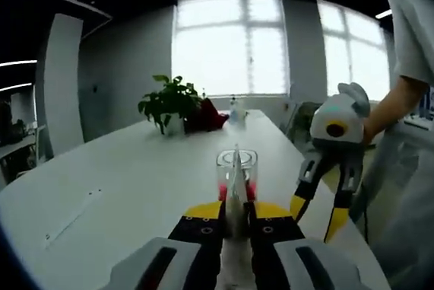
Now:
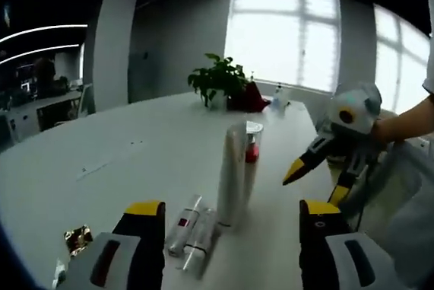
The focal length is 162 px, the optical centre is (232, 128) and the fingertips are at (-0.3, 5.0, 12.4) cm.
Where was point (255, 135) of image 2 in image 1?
[249, 170]
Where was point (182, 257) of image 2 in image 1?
out of view
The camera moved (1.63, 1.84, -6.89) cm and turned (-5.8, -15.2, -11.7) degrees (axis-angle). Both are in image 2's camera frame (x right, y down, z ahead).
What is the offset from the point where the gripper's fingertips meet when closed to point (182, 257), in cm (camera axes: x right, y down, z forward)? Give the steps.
In image 1: out of view, so can't triangulate
Depth ~ 15.4 cm
Right of the camera ~ -6.5 cm
Down from the camera ~ 16.9 cm
From the fingertips = (right, down, depth) - fingertips = (-6.5, 16.9, 15.4) - (-0.3, 5.0, 12.4) = (-6.2, 11.9, 3.0) cm
Between the fingers? no
